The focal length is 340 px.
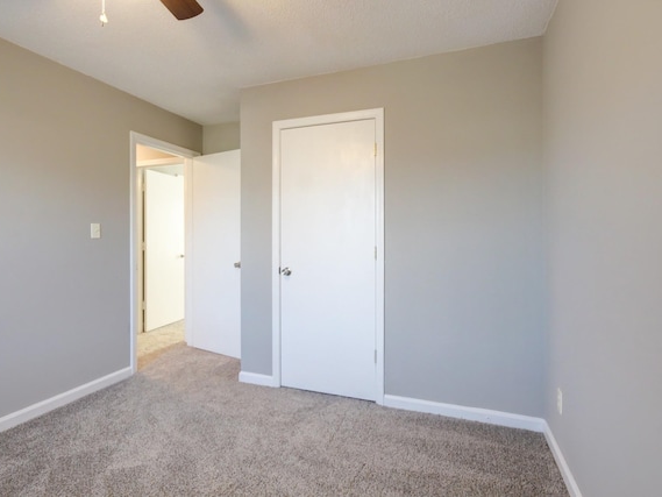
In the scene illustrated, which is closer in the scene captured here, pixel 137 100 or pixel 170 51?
pixel 170 51

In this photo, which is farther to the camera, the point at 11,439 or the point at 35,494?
the point at 11,439

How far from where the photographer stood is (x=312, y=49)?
2.23 meters

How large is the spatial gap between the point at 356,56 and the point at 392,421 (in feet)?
7.96

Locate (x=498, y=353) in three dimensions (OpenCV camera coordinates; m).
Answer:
(1.07, 0.67, 2.17)

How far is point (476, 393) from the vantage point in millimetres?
2235

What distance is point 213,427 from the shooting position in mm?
2165

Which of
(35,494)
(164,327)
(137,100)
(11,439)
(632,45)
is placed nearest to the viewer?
(632,45)

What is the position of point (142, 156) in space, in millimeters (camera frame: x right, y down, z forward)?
(-2217, -1084, 4099)

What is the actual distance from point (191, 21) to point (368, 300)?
6.67ft

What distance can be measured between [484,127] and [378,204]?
2.71 ft

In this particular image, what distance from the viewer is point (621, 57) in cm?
109

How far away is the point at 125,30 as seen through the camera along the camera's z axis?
205cm

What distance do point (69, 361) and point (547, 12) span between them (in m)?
3.79

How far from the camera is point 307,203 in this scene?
2.64m

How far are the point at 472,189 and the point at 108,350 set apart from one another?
3054 millimetres

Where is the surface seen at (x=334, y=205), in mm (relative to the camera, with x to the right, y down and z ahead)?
(29, -321, 2566)

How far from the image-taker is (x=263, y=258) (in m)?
2.79

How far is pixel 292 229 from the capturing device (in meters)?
2.69

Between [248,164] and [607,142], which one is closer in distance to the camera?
[607,142]

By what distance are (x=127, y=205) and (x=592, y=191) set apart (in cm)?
323

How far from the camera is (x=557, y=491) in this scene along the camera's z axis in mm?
1584

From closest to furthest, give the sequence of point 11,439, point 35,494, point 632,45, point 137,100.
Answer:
point 632,45 → point 35,494 → point 11,439 → point 137,100
